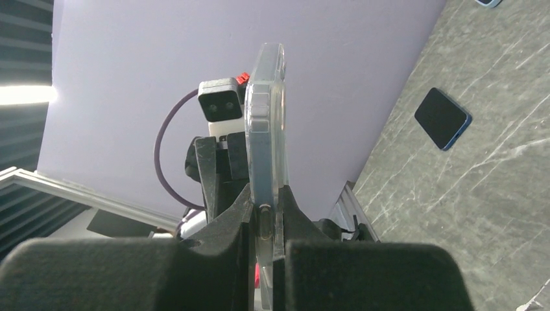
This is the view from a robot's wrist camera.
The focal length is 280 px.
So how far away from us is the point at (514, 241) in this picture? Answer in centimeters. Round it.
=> 31 cm.
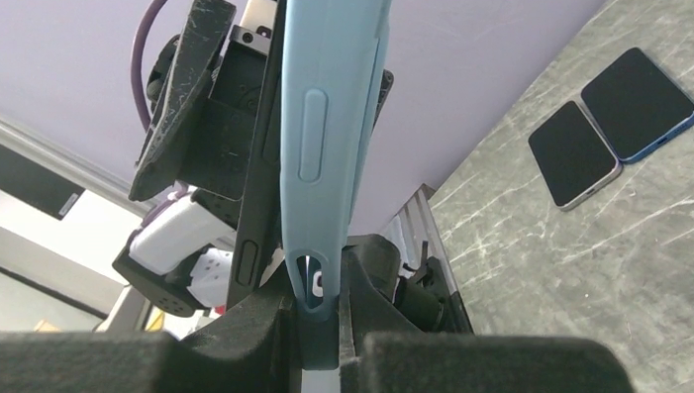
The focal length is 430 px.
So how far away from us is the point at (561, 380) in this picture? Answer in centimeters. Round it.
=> 3 cm.
